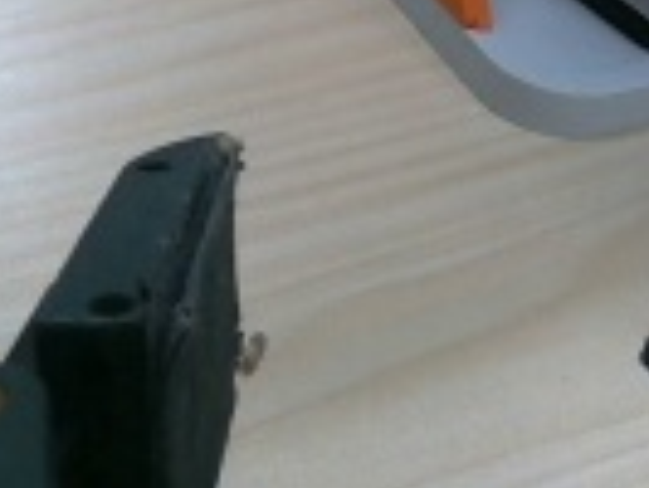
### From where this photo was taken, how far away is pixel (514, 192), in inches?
8.7 inches

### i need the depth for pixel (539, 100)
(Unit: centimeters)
23.1 centimeters

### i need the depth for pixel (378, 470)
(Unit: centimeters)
17.2 centimeters

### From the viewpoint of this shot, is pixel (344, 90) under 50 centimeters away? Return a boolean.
true

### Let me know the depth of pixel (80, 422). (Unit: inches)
3.0 inches

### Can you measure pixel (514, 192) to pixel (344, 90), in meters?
0.047 meters

